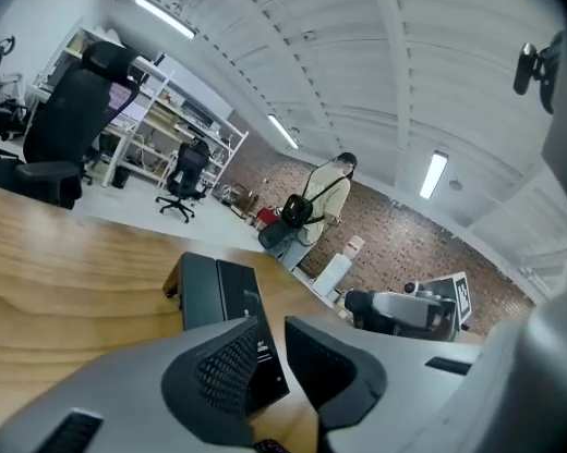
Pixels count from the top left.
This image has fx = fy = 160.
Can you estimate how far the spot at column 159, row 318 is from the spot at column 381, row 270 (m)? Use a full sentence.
As the crow flies, the spot at column 381, row 270 to the spot at column 159, row 318 is 3.51 metres.
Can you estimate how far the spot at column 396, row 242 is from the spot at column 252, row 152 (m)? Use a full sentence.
As the crow flies, the spot at column 252, row 152 to the spot at column 396, row 242 is 5.37 metres.
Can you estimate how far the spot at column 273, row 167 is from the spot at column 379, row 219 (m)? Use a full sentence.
As the crow flies, the spot at column 379, row 219 to the spot at column 273, row 167 is 3.45 metres.
